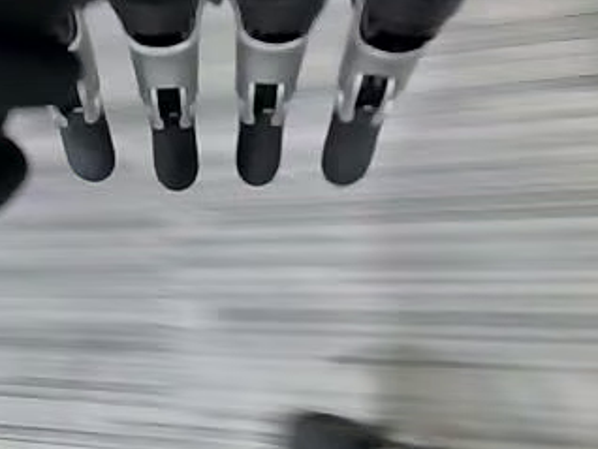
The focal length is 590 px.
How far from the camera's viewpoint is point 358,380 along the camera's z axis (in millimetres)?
561

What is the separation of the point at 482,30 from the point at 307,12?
491 mm

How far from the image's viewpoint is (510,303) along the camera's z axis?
56.0cm

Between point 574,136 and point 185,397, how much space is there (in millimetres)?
421

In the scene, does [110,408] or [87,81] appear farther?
[110,408]

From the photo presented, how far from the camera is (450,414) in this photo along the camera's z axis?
1.806 ft

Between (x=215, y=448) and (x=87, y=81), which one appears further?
(x=215, y=448)

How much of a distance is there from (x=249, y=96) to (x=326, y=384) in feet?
1.448

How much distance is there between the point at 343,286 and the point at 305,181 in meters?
0.106

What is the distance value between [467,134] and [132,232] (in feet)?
1.074

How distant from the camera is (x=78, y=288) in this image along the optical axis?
1.951 ft

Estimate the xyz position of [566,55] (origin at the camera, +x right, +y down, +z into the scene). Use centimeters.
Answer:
(22.2, -14.1, 57.6)

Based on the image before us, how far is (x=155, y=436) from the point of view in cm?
56.8

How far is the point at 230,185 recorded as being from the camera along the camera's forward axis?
0.590 metres

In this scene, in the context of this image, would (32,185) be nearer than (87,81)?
No

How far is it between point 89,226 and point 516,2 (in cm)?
44.4

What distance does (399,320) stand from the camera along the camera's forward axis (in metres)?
0.565

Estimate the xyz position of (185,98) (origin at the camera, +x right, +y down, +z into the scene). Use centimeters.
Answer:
(-3.0, -3.3, 15.8)

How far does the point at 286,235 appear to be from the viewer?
0.581m

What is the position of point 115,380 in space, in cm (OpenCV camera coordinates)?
(-18.7, 16.1, 57.9)

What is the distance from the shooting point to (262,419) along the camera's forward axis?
56.3 cm
